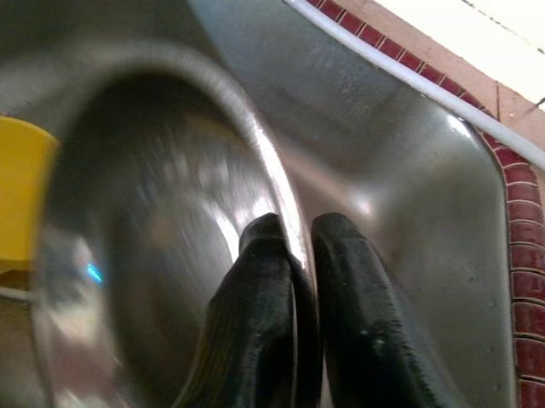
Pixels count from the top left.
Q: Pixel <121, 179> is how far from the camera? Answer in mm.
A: Around 161mm
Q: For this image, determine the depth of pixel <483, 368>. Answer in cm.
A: Around 17.0cm
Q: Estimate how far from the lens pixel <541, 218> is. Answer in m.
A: Around 0.221m
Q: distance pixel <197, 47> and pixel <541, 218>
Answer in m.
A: Around 0.317m
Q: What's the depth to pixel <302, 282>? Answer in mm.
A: Around 69mm
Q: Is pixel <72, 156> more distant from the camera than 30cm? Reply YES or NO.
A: NO
